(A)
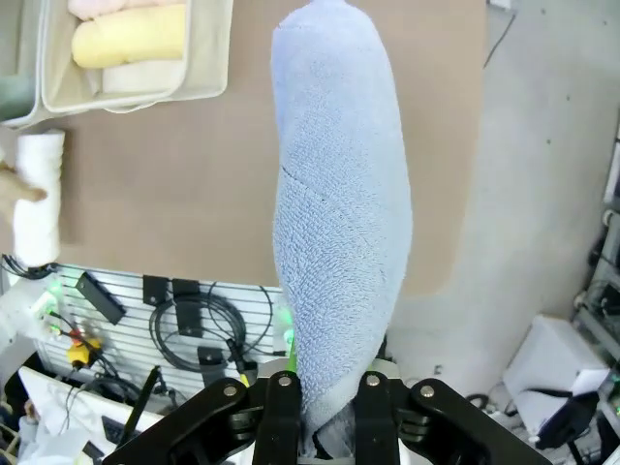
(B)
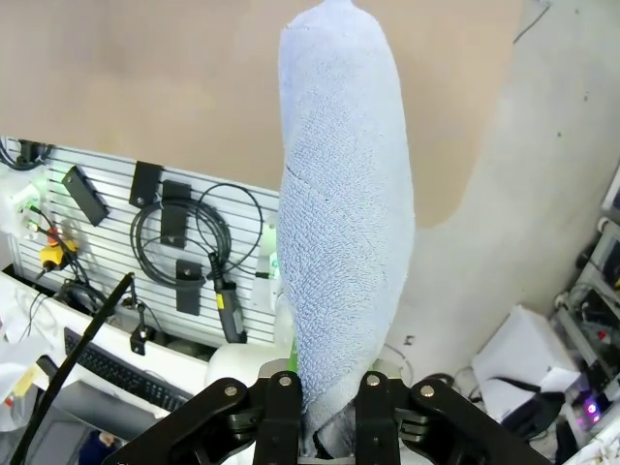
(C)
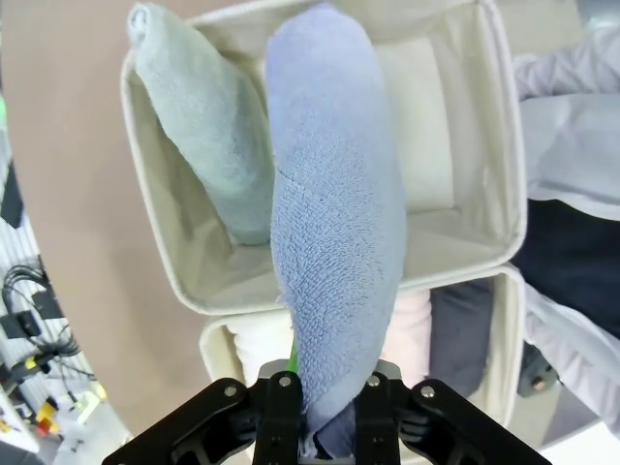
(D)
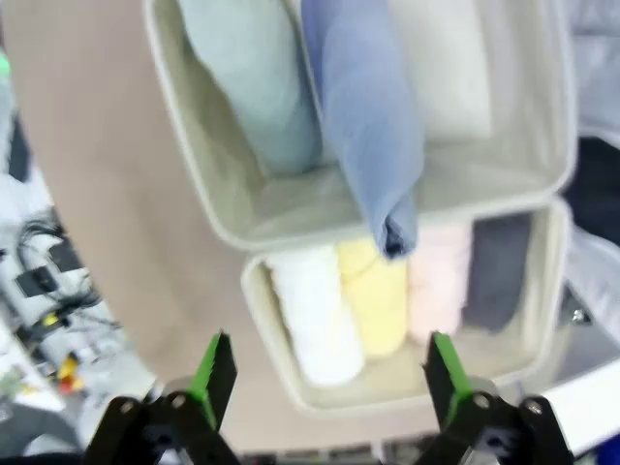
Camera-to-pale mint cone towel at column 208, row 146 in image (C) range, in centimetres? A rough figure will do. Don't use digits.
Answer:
Twenty-four centimetres.
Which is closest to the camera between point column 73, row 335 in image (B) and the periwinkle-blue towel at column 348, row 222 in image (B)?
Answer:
The periwinkle-blue towel at column 348, row 222 in image (B).
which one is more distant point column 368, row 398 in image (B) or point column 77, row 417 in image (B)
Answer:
Point column 77, row 417 in image (B).
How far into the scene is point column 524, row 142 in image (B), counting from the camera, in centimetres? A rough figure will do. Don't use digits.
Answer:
One hundred thirty-one centimetres.
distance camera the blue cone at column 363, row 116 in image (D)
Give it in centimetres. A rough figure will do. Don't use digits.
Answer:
Twenty-one centimetres.
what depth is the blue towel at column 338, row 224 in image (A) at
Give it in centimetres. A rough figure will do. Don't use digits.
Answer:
Twelve centimetres.
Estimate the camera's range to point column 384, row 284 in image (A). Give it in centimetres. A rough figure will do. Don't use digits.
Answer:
Twelve centimetres.
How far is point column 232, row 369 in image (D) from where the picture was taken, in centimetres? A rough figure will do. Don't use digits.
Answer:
Thirteen centimetres.
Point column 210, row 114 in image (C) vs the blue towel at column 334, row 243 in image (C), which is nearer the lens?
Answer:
The blue towel at column 334, row 243 in image (C).
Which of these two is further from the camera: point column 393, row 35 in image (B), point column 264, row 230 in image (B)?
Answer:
Point column 264, row 230 in image (B).
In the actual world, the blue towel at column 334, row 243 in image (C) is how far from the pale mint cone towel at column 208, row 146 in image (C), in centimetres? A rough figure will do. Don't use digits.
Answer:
Fifteen centimetres.
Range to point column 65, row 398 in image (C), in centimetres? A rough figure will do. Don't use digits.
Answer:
Sixty-five centimetres.
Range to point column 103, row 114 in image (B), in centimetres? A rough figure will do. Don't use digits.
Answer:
Forty-nine centimetres.
